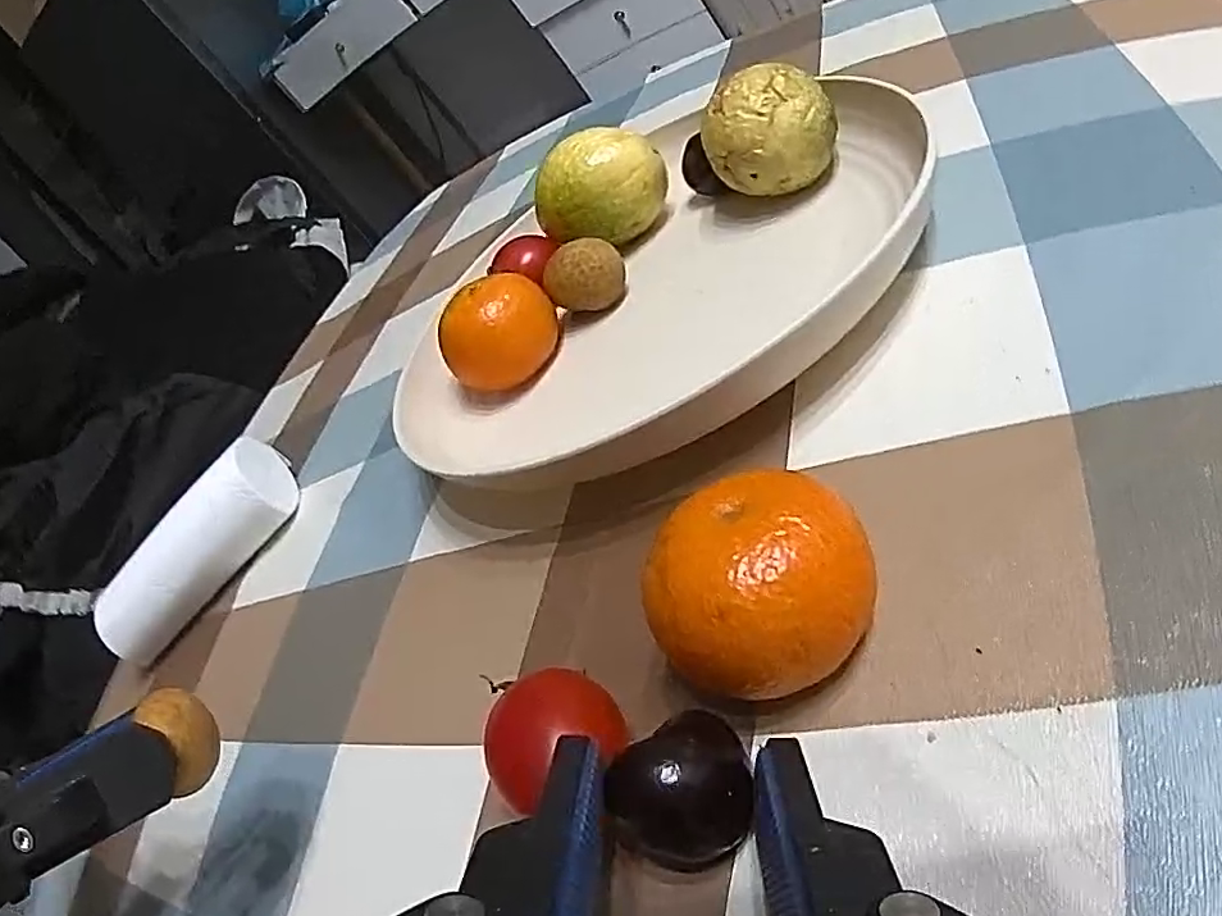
1. Discarding the one that sits lower in the picture, which of the dark purple fruit at 676,789 or the orange at 762,582 is kept?
the orange
2. Quick one: tapping the tomato at 548,703 to move it nearer the orange at 762,582. left or right side, as seen in the image?
left
